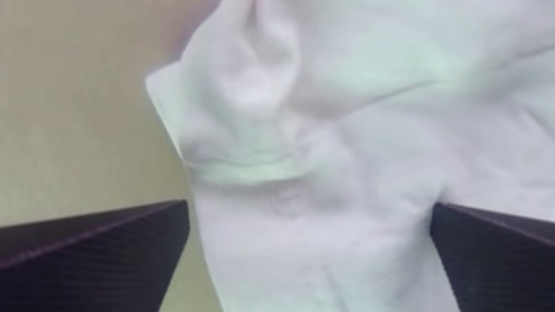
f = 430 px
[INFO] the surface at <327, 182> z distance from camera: 12 cm
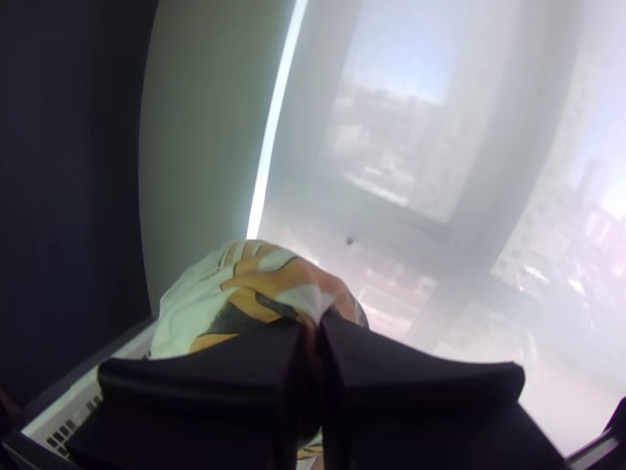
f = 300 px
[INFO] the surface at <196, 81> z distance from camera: 72 cm
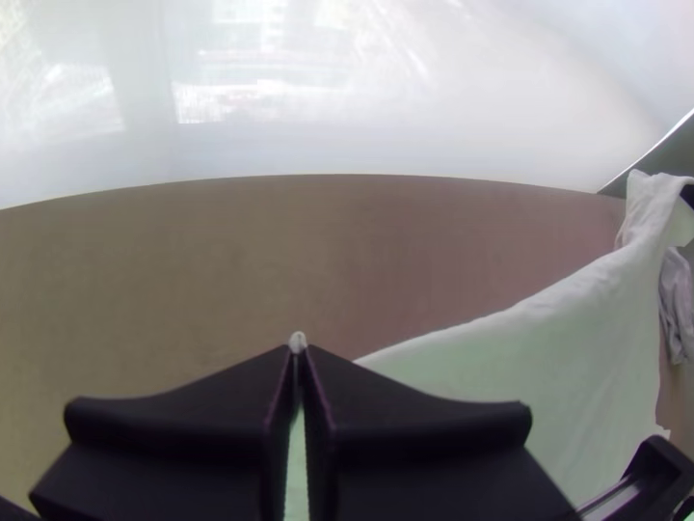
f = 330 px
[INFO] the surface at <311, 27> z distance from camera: 33 cm
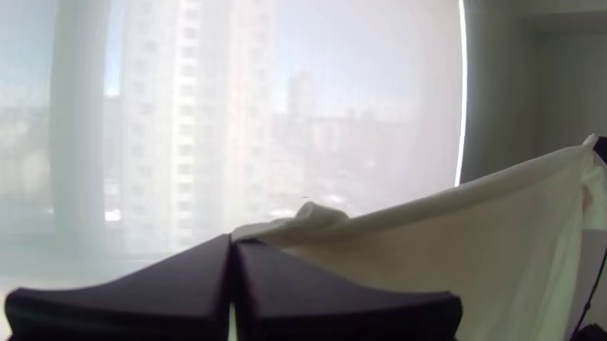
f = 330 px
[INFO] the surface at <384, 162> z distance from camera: 105 cm
